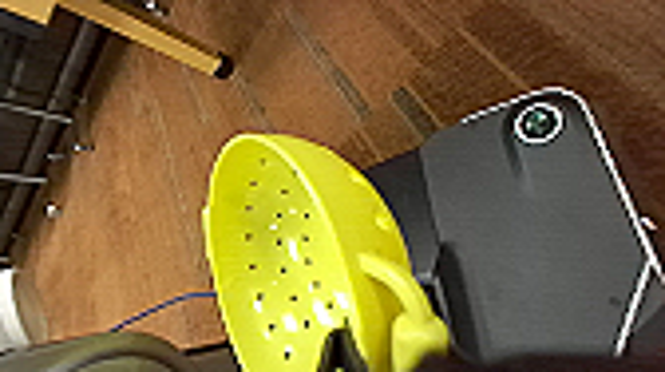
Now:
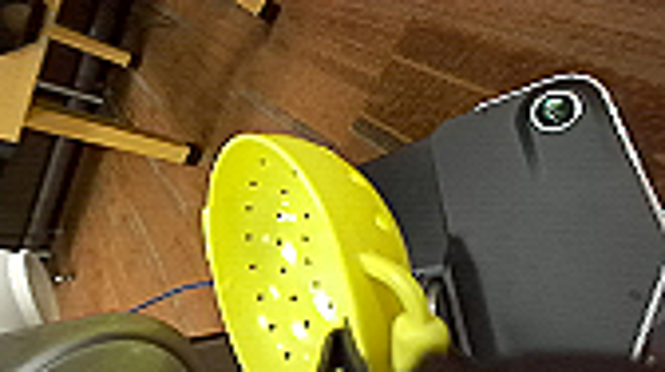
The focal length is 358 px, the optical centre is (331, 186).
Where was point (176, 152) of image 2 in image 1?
[206, 61]
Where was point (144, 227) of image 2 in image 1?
[164, 124]
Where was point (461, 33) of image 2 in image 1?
[543, 28]
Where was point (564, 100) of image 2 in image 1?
moved
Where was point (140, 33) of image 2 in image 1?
out of view
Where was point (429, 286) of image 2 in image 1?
hidden
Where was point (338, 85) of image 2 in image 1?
[390, 42]
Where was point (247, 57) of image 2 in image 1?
out of view
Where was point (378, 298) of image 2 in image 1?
moved
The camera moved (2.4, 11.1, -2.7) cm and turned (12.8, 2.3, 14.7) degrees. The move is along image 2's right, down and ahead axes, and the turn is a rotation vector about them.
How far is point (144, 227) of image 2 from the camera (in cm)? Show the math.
Same point in image 1: (164, 124)
Lens distortion: small
Corrected for the turn = (164, 124) rotated by (-12.8, -2.3, -14.7) degrees = (146, 250)
Parallax in y = 250 − 227 = 23 px
Pixels from centre = 250 − 186 = 64 px
Depth = (focal length × move down − pixels from centre × move ahead) ÷ parallax = (358 × 11.1 − 64 × (-2.7)) ÷ 23 = (3973.8 − (-172.8)) ÷ 23 = 4146.6 ÷ 23 = 180.3 cm
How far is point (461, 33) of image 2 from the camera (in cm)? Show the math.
Same point in image 1: (543, 28)
Lens distortion: small
Corrected for the turn = (543, 28) rotated by (-12.8, -2.3, -14.7) degrees = (476, 77)
Parallax in y = 77 − 33 = 44 px
Pixels from centre = 77 − 186 = -109 px
Depth = (focal length × move down − pixels from centre × move ahead) ÷ parallax = (358 × 11.1 − (-109) × (-2.7)) ÷ 44 = (3973.8 − 294.3) ÷ 44 = 3679.5 ÷ 44 = 83.6 cm
